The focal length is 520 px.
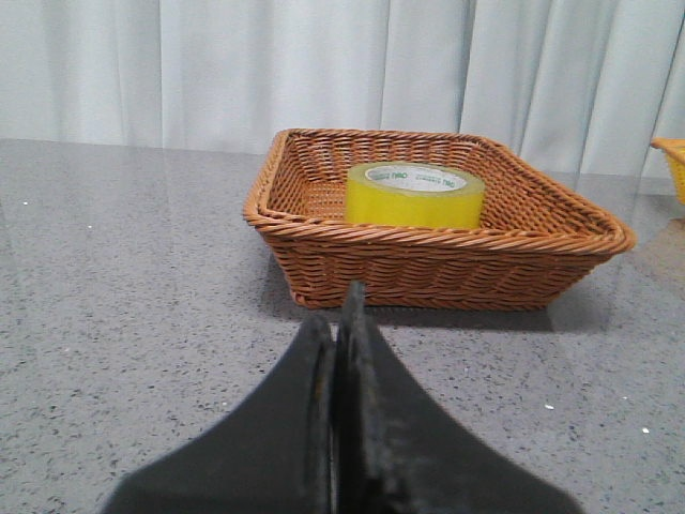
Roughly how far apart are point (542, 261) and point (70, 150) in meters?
0.671

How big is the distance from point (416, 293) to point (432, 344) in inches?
1.43

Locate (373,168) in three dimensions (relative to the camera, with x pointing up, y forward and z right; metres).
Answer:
(0.055, 0.448, 0.025)

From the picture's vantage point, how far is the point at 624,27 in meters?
0.724

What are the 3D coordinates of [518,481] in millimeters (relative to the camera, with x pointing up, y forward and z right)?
(-29, 62, 20)

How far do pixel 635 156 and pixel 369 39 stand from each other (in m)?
0.432

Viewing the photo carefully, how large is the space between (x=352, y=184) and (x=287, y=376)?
12.79 inches

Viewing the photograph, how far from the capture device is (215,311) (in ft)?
1.097

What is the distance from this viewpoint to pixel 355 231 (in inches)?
11.57

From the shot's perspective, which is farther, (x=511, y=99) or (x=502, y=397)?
(x=511, y=99)

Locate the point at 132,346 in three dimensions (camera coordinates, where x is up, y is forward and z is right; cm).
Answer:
(-6.3, 29.2, -11.7)

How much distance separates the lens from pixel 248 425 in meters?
0.073

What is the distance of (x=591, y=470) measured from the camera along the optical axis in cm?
22.5

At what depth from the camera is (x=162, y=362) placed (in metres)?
0.280

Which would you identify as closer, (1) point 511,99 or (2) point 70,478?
(2) point 70,478

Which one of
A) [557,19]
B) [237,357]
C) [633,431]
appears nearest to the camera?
[633,431]

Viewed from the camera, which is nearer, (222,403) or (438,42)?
(222,403)

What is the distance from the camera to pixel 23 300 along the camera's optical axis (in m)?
0.334

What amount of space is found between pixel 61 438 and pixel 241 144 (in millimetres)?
592

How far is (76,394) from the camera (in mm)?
252

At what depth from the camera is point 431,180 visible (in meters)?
0.460

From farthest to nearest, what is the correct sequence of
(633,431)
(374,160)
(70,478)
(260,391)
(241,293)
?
(374,160) > (241,293) > (633,431) > (70,478) > (260,391)

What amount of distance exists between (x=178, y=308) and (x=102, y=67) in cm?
53.3
